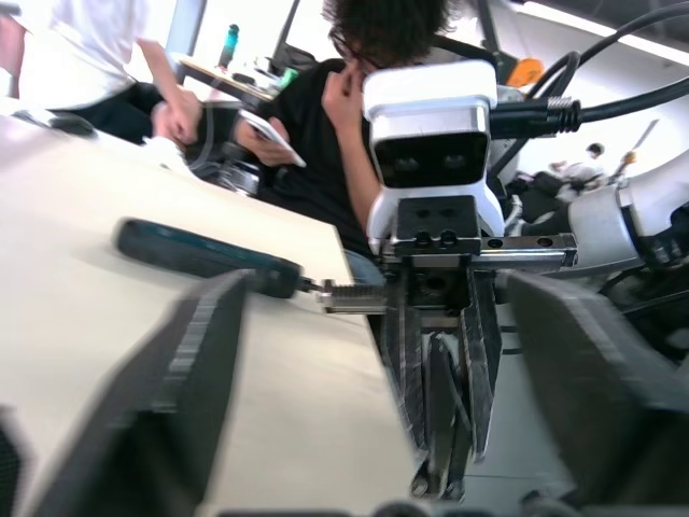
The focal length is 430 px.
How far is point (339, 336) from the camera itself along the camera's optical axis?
40.9 cm

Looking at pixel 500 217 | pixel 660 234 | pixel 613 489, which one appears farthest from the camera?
pixel 660 234

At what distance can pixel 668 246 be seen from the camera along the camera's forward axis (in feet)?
0.866

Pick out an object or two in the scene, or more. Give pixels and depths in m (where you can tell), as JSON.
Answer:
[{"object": "person", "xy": [355, 120]}, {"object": "electric screwdriver", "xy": [206, 249], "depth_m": 0.389}]

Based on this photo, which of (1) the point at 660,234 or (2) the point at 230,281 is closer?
(2) the point at 230,281

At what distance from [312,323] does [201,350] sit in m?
0.345

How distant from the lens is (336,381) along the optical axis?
13.50 inches

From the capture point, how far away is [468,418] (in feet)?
0.496

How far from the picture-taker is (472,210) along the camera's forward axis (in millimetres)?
176

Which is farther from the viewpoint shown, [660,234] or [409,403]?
[660,234]

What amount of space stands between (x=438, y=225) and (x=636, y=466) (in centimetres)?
12.0

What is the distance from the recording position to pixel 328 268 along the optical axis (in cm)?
54.0

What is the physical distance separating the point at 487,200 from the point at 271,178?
923mm

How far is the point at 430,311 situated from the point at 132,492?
0.135 meters

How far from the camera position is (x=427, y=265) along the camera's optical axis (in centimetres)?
17.4

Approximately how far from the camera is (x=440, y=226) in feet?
0.570

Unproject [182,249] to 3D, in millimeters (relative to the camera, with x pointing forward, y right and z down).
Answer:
(381, -145, -7)

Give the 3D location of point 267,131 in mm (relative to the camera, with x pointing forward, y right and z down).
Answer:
(1010, -182, -297)
